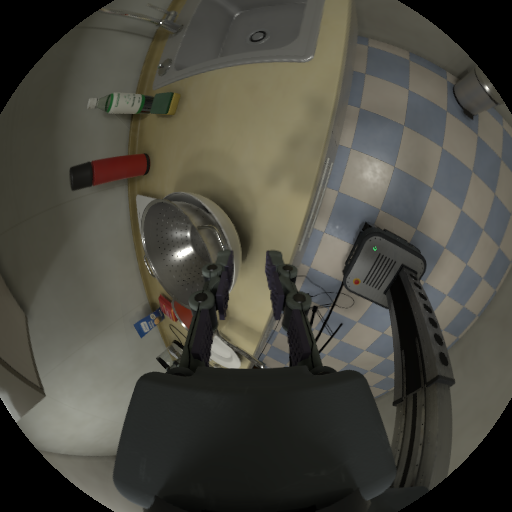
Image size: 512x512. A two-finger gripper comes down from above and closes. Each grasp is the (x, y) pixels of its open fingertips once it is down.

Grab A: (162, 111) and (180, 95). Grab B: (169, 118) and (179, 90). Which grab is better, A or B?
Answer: B

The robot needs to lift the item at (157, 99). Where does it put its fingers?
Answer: [[163, 117], [171, 90]]

